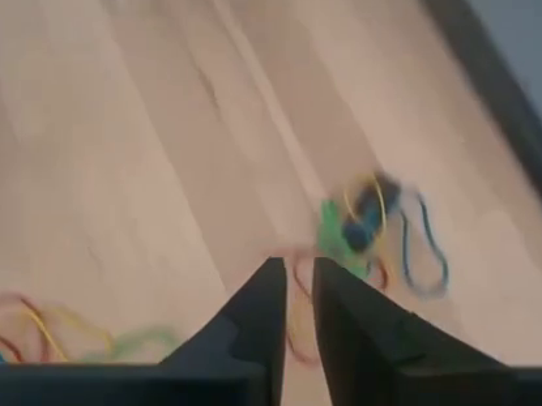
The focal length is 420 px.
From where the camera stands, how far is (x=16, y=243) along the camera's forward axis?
27.9 cm

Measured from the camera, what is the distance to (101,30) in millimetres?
318

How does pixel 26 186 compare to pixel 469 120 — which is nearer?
pixel 26 186

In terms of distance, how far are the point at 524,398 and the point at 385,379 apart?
0.089 feet

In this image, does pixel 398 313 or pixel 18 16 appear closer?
pixel 398 313

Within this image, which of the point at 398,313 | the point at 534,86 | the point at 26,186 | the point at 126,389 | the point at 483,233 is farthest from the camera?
the point at 534,86

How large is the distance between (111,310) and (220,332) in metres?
0.24

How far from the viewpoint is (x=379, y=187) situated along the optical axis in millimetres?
299

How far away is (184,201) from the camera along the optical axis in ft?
0.97

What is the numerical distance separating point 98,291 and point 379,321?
25.1cm

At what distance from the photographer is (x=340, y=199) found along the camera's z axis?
30.8cm

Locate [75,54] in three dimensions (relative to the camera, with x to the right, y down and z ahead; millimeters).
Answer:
(-148, -113, 312)

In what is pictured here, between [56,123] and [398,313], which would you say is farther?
[56,123]

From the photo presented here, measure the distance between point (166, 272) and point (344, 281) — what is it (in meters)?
0.22

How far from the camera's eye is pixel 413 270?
302mm

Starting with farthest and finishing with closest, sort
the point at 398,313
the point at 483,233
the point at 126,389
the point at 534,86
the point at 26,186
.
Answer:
1. the point at 534,86
2. the point at 483,233
3. the point at 26,186
4. the point at 398,313
5. the point at 126,389

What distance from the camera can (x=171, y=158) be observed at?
0.993 ft

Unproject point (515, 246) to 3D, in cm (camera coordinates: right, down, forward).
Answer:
(17.6, 3.1, 31.3)

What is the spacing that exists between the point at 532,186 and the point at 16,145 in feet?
1.24

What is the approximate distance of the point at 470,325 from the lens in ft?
0.98

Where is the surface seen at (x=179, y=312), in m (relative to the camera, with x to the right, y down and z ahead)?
(-0.062, 0.074, 0.281)

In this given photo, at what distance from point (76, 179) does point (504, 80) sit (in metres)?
0.32

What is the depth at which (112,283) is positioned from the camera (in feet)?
0.92
